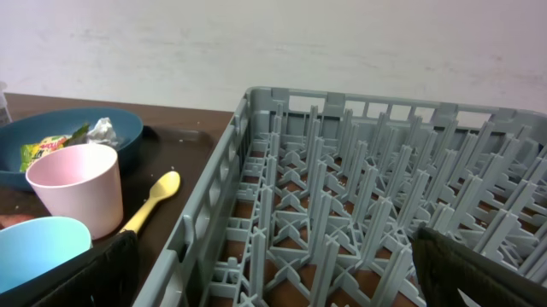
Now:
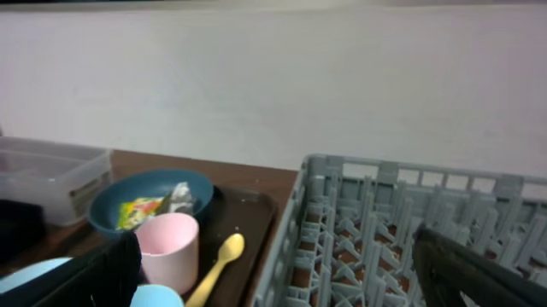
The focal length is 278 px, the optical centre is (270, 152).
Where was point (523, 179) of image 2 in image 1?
[458, 106]
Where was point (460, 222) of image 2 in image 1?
[401, 149]
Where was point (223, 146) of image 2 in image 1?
[157, 86]
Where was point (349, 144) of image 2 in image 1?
[296, 81]
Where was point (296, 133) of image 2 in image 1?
[239, 69]
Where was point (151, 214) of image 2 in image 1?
[59, 149]
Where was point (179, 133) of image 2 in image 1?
[102, 71]
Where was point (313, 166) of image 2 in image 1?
[256, 99]
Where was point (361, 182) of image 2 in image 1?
[308, 116]
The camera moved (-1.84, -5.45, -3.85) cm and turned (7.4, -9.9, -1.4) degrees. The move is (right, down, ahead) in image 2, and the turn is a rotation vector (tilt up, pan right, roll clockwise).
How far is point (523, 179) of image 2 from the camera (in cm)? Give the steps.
Same point in image 1: (458, 106)
Lens distortion: small
Corrected for the turn = (458, 106) rotated by (-7.4, 9.9, 1.4) degrees = (536, 144)
Parallax in y = 144 - 179 = -35 px
Pixels from centre = 144 - 152 = -8 px
Depth = (focal length * move down - pixels from centre * move ahead) / parallax = (278 * (-5.45) - (-8) * (-3.85)) / (-35) = (-1515.1 - 30.8) / (-35) = -1545.9 / (-35) = 44.2 cm
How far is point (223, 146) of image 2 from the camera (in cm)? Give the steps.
Same point in image 1: (157, 86)
Lens distortion: small
Corrected for the turn = (157, 86) rotated by (-7.4, 9.9, 1.4) degrees = (213, 123)
Parallax in y = 123 - 146 = -23 px
Pixels from centre = 123 - 152 = -29 px
Depth = (focal length * move down - pixels from centre * move ahead) / parallax = (278 * (-5.45) - (-29) * (-3.85)) / (-23) = (-1515.1 - 111.65) / (-23) = -1626.75 / (-23) = 70.7 cm
